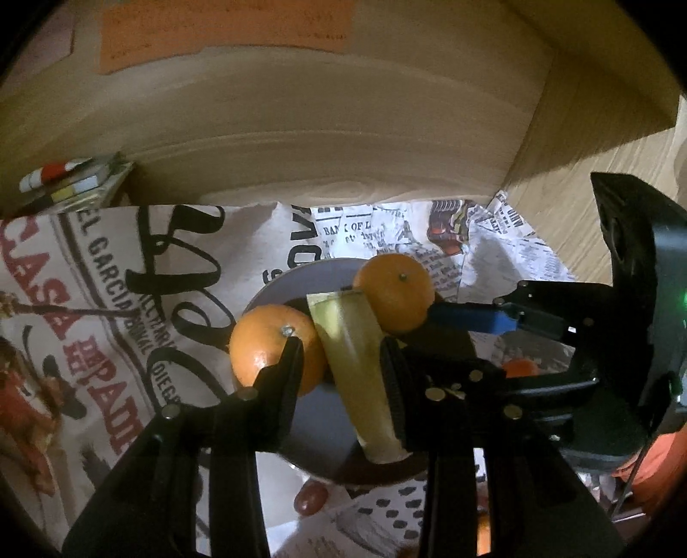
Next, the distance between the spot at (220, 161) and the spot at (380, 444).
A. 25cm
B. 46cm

A

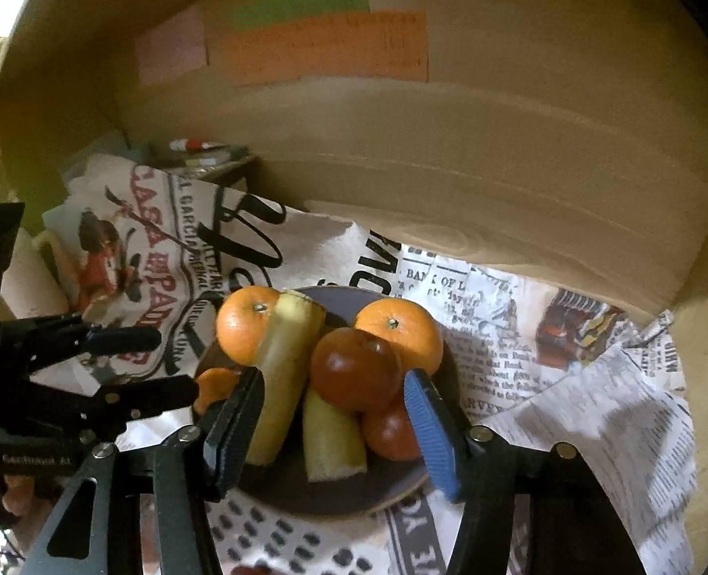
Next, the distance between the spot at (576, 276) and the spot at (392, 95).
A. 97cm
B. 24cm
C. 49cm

B

